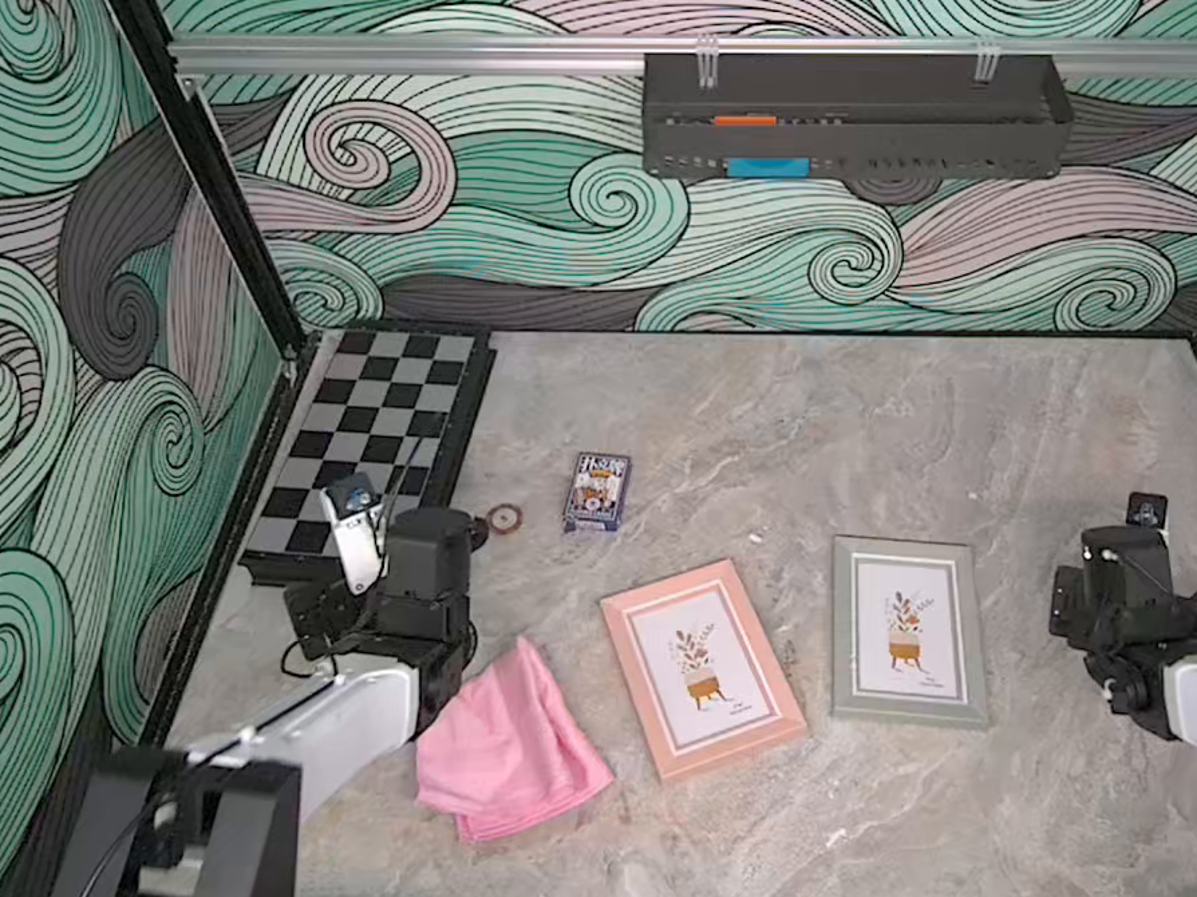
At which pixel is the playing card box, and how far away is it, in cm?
(595, 504), 105.1 cm
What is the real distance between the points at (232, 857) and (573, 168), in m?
0.82
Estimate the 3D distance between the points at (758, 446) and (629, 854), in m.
0.47
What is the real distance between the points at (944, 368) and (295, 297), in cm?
82.6
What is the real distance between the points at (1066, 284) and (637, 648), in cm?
70.8
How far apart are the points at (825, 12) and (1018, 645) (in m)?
0.65
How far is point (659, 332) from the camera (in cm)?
127.0
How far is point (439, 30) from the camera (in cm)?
96.8
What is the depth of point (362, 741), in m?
0.58
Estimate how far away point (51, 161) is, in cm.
83.6
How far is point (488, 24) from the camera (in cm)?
95.1
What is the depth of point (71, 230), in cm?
85.8
